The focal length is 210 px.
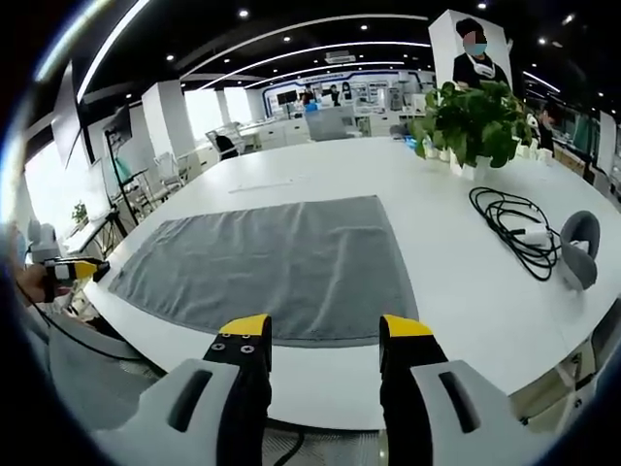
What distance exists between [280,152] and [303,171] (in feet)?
1.403

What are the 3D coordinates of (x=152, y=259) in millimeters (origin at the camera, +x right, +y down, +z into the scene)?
(-436, 82, 397)

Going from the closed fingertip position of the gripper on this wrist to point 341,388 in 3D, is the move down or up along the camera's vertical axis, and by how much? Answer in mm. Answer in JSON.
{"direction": "down", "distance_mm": 108}

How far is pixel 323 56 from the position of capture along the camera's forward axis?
15.708 ft

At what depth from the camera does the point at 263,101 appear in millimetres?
5911

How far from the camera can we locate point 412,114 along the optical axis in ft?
7.870

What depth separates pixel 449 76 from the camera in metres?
1.857

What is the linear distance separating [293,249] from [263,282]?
3.33 inches

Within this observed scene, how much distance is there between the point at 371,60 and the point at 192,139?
5.589m

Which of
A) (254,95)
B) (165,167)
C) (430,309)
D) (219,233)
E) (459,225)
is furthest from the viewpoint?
(254,95)

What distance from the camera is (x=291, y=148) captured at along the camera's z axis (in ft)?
3.672

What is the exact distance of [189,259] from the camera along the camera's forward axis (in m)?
0.376

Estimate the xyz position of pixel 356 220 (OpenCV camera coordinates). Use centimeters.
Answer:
(7.2, -1.5, 40.2)

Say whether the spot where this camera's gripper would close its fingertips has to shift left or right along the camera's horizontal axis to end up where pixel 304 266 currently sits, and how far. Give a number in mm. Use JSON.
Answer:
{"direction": "left", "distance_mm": 37}

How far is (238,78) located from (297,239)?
720.7 cm

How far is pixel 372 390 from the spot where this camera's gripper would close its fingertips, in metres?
0.118

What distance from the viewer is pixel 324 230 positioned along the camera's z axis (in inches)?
15.40

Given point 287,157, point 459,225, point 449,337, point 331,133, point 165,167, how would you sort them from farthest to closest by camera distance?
point 165,167 → point 331,133 → point 287,157 → point 459,225 → point 449,337

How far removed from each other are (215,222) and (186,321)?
0.303 meters

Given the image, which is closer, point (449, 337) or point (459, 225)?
point (449, 337)

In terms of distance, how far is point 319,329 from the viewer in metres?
0.225

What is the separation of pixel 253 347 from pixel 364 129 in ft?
9.700

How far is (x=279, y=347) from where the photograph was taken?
0.691 ft

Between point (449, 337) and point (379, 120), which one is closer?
point (449, 337)

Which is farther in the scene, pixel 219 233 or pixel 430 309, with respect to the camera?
pixel 219 233

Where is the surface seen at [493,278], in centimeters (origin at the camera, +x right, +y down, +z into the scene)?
(26.4, 7.6, 22.2)

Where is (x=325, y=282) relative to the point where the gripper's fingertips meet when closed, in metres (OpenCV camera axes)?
(-0.004, 0.022, 0.159)
